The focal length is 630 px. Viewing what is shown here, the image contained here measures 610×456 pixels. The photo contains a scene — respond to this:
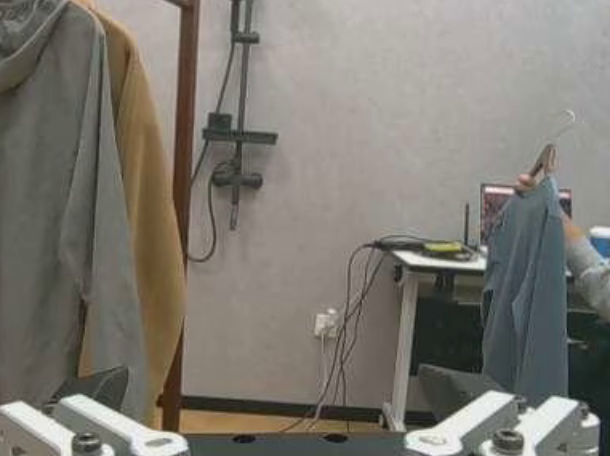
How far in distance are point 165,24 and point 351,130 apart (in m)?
0.805

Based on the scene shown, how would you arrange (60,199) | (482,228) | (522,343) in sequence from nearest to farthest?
(60,199)
(522,343)
(482,228)

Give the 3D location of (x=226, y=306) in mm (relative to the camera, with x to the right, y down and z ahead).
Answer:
(-310, 310, 2470)

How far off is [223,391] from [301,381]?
316 mm

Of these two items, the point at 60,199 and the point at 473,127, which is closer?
the point at 60,199

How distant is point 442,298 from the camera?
2.066 metres

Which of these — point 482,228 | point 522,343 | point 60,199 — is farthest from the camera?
point 482,228

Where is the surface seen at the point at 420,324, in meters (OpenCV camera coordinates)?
(0.409, 0.346, 2.312)

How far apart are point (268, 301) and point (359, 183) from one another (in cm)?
58.0

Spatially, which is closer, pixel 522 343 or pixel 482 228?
pixel 522 343

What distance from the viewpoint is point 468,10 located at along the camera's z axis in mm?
2418

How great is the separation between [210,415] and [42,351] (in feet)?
5.184

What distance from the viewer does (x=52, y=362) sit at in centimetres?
99.1

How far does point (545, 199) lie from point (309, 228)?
1186 mm

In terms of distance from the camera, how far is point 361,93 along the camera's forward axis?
2.421 meters

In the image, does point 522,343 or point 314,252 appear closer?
point 522,343

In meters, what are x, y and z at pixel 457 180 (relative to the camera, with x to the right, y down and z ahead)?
(0.576, -0.182, 2.484)

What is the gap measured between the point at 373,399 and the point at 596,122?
1357mm

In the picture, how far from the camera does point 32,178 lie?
971 millimetres

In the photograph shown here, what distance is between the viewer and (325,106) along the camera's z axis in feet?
7.928

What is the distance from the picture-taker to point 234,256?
2452mm

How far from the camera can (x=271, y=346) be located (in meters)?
2.502

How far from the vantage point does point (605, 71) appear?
248.1 cm
